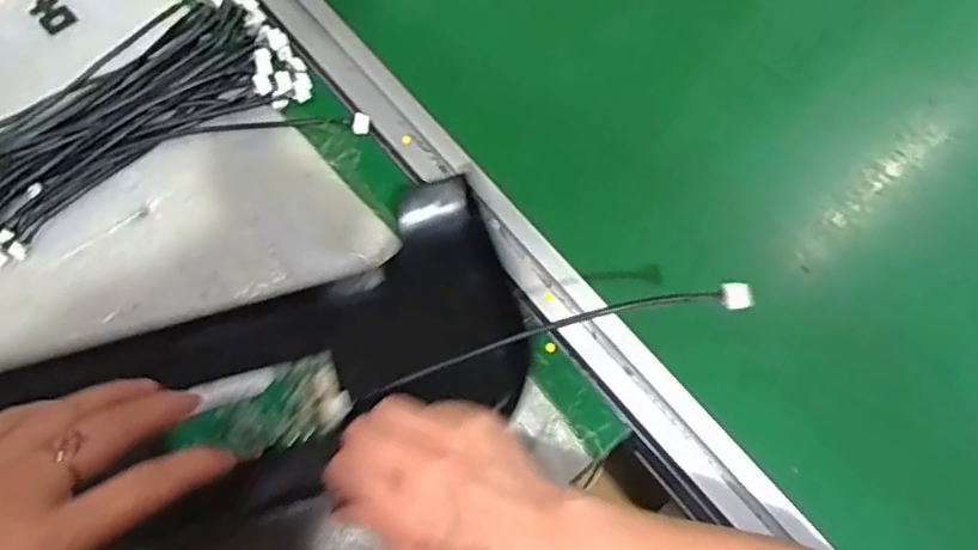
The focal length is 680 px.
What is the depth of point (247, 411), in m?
0.40
